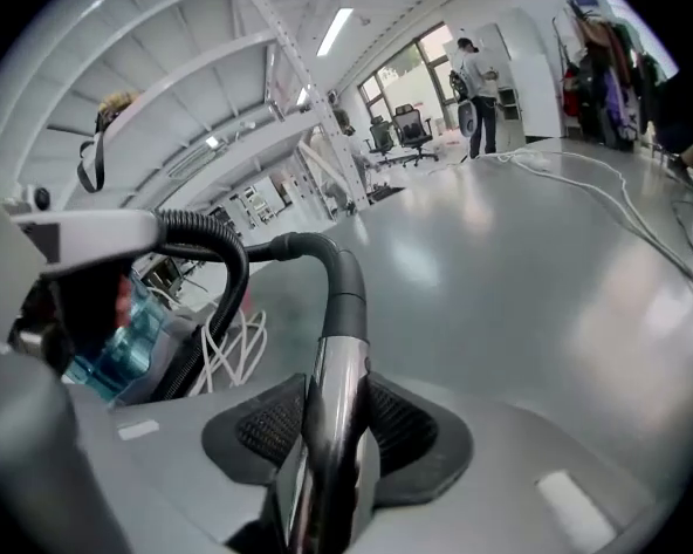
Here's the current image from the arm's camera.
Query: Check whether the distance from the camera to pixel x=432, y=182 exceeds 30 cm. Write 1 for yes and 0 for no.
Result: 1
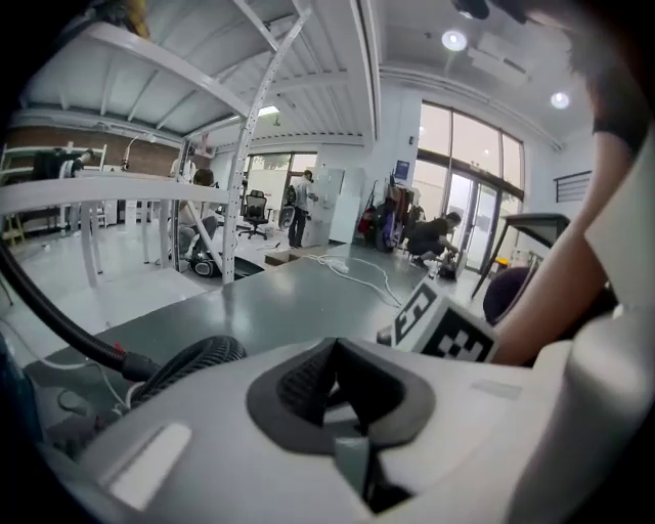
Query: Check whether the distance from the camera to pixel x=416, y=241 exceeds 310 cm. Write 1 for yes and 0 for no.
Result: 0
